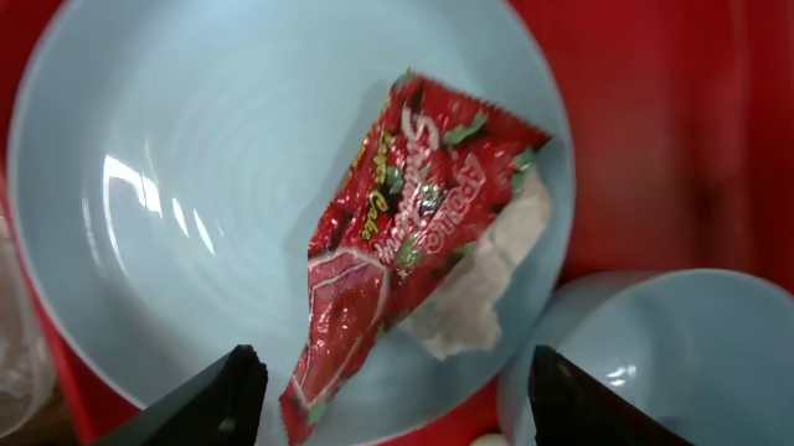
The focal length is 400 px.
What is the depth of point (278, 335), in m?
0.158
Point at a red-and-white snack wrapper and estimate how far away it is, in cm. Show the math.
Pixel: (397, 236)
Endpoints: (314, 233), (430, 295)
Apparent size = √((430 − 314)² + (295 − 233)²) = 132 px
Actual size ≈ 4.3 cm
Distance = focal length × actual size ÷ apparent size = 400 × 4.3 ÷ 132 = 13.0 cm
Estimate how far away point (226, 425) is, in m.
0.078
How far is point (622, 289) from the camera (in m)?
0.124
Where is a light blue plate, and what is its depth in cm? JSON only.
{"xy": [187, 162], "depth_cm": 14.6}
